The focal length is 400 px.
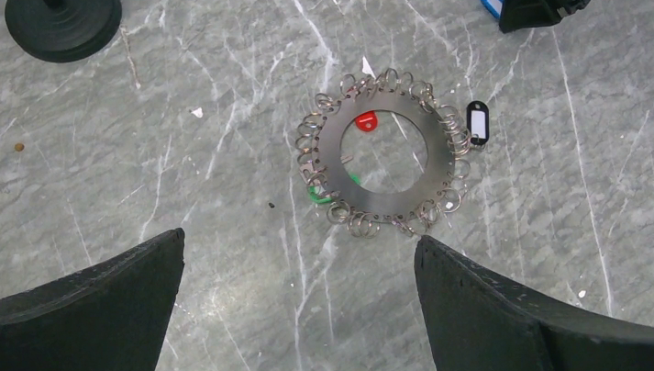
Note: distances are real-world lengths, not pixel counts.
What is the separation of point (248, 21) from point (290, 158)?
162 mm

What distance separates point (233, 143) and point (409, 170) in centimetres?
17.2

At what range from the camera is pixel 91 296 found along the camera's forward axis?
86mm

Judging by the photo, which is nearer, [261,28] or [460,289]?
[460,289]

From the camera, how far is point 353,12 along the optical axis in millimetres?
434

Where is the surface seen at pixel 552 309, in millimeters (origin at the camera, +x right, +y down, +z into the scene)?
(46, 26, 82)

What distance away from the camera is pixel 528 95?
0.42 m

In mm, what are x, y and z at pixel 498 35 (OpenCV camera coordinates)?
(187, -164, 439)

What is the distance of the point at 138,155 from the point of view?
0.37 m

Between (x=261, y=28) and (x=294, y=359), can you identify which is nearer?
(x=294, y=359)

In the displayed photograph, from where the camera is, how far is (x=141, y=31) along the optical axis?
41.0cm

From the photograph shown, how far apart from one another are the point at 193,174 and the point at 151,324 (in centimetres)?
26.7

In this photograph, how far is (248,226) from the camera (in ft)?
1.18

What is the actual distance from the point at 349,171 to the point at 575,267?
229 mm

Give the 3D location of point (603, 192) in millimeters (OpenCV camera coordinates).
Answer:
(272, 7, 395)

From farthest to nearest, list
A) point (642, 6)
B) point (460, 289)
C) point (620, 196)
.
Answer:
point (642, 6)
point (620, 196)
point (460, 289)

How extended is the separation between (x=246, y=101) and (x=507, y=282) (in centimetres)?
33.9

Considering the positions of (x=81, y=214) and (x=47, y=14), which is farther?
(x=47, y=14)

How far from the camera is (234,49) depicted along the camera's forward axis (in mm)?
411

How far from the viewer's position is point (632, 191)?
398mm

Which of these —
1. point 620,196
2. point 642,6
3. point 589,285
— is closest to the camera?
point 589,285

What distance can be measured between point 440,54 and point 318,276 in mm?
266

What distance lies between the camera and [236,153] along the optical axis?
37.9 centimetres
